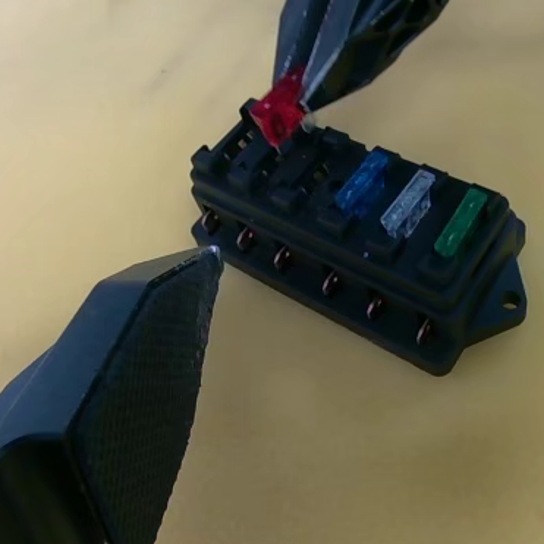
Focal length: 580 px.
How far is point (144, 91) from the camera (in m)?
0.25
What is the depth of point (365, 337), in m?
0.16
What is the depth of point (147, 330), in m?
0.07
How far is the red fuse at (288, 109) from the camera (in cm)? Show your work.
Actual size: about 1.1 cm
Opposite edges: (270, 91), (301, 122)
Size in pixels = sqrt((301 - 270)^2 + (122 - 91)^2) = 44 px
Distance from the camera = focal length * actual size / size in pixels = 580 * 1.1 / 44 = 14.5 cm
